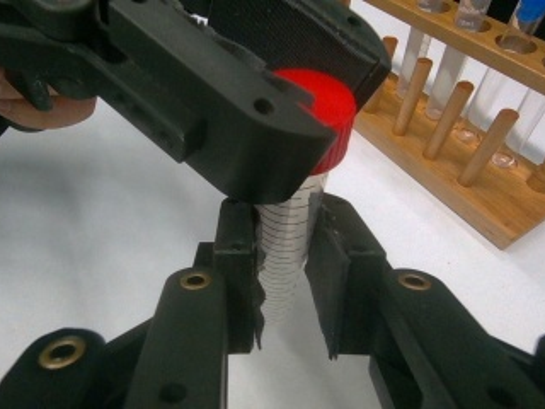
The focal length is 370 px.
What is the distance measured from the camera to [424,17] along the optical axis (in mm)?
249

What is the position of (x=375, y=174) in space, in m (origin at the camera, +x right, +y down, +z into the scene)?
(0.074, -0.022, 0.275)

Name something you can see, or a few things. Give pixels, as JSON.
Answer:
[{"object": "round red cap", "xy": [321, 106]}]

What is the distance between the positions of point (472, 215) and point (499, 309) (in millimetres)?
60

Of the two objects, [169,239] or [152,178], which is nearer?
[169,239]

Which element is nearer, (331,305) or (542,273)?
(331,305)

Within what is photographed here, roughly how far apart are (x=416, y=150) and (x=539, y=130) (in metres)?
0.124

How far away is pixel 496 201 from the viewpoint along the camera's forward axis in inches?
9.60

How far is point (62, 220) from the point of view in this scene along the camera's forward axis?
0.236m

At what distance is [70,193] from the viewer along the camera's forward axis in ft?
0.825

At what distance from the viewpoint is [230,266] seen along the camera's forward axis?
75mm

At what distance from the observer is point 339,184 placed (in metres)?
0.267

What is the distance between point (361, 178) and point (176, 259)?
143 millimetres

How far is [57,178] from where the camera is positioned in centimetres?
25.9

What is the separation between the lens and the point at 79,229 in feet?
0.765

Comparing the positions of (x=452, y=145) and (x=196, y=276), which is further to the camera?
(x=452, y=145)

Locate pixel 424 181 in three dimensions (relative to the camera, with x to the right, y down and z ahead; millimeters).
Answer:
(106, -16, 266)

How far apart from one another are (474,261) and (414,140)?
0.094 metres
